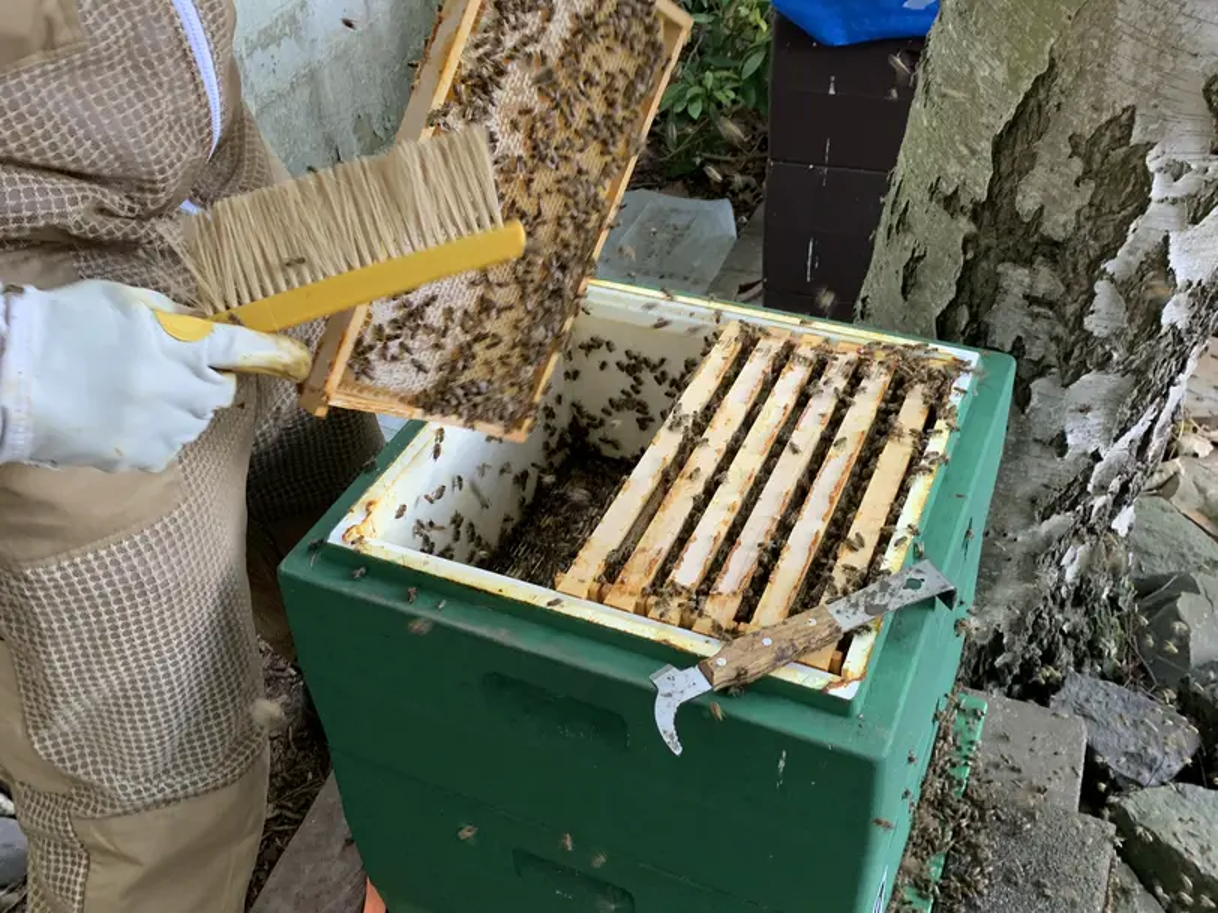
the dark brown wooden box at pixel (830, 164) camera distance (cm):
256.5
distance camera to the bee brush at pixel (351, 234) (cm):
110.6
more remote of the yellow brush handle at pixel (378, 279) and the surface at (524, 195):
surface at (524, 195)
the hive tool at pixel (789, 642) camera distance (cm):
107.9
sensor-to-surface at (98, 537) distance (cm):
119.6
